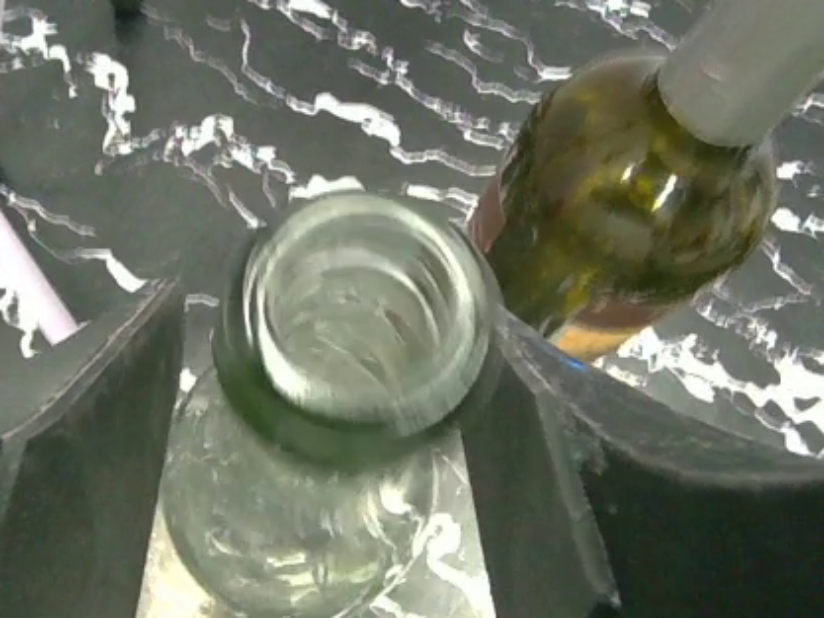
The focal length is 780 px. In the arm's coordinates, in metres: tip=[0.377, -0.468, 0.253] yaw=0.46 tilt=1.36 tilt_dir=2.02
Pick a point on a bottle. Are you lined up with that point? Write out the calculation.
Bottle: pixel (635, 188)
Where the gripper would land if it went straight down: (313, 300)
Error right in the image ≈ 0.083 m
Error up in the image ≈ 0.043 m
Image right, in the arm's axes = (cos(yaw), sin(yaw)) = (cos(0.46), sin(0.46)) = (0.896, 0.444)
Image up, in the arm's axes = (-sin(yaw), cos(yaw)) = (-0.444, 0.896)
Move = error right × image right + error up × image up = 0.083 × (0.896, 0.444) + 0.043 × (-0.444, 0.896) = (0.055, 0.075) m
Target = tip + move = (0.377, -0.468) + (0.055, 0.075) = (0.432, -0.393) m
Distance to move = √(0.055² + 0.075²) = 0.093 m
Lined up (within 0.02 m)? 0.093 ≥ 0.02, so no
